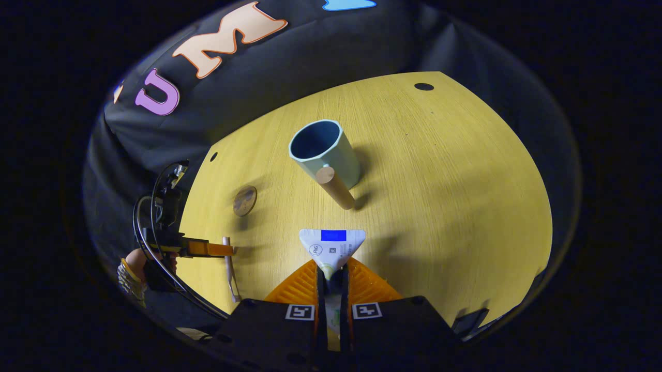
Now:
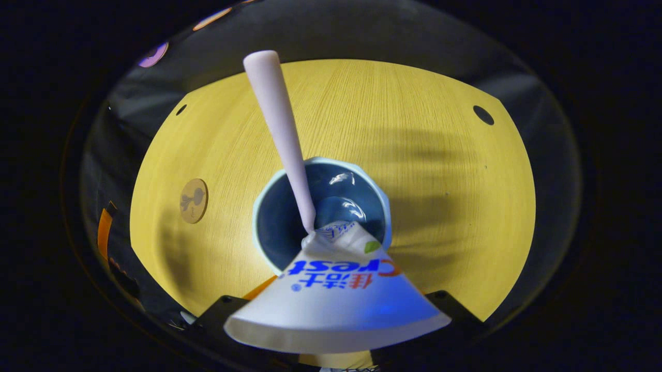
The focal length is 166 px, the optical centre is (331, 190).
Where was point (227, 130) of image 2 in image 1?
[263, 152]
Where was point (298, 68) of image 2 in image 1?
[296, 106]
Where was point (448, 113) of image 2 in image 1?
[395, 97]
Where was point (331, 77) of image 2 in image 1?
[317, 105]
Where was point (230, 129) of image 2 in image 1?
[264, 151]
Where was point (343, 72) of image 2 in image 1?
[323, 100]
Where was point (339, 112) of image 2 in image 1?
hidden
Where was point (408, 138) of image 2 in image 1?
[372, 120]
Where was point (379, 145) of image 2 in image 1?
[356, 129]
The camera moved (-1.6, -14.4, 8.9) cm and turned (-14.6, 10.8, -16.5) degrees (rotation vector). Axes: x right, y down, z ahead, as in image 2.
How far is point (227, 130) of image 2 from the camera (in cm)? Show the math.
Same point in image 1: (263, 152)
Lens distortion: too large to triangulate
Estimated depth ≈ 23.1 cm
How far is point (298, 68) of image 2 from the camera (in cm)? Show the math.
Same point in image 1: (296, 106)
Lens distortion: too large to triangulate
Estimated depth ≈ 26.1 cm
